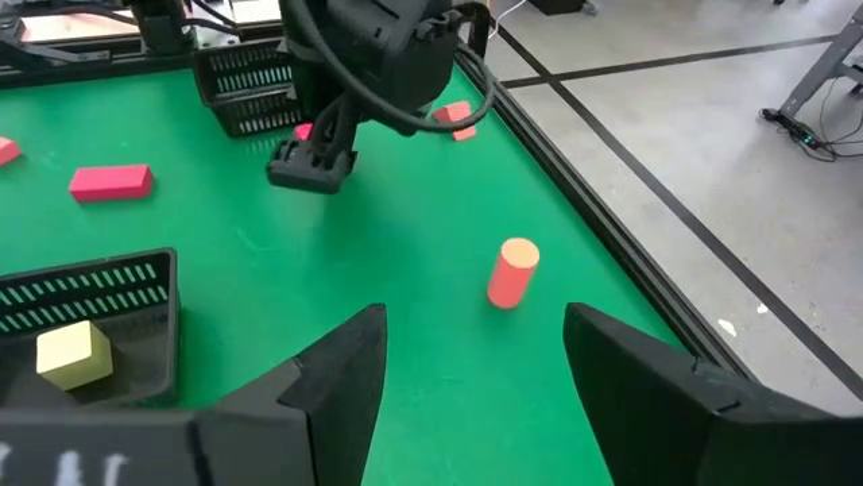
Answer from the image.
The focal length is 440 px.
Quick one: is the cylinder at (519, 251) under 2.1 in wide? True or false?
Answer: true
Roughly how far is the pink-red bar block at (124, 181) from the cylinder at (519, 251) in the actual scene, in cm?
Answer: about 36.3 cm
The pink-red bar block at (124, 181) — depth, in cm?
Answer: about 40.1 cm
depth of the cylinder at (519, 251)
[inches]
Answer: about 13.0 in
